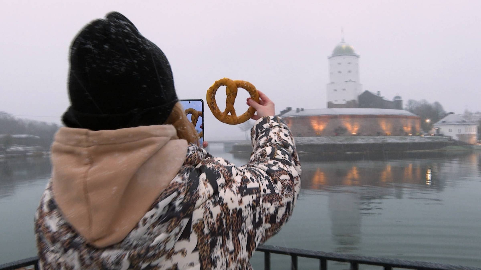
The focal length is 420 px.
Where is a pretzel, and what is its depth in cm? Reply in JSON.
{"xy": [231, 101], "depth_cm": 111.1}
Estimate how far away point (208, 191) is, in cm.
62.7
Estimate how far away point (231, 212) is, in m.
0.65
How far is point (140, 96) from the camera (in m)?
0.63
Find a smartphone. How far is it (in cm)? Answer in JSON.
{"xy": [200, 118], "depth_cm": 123.0}
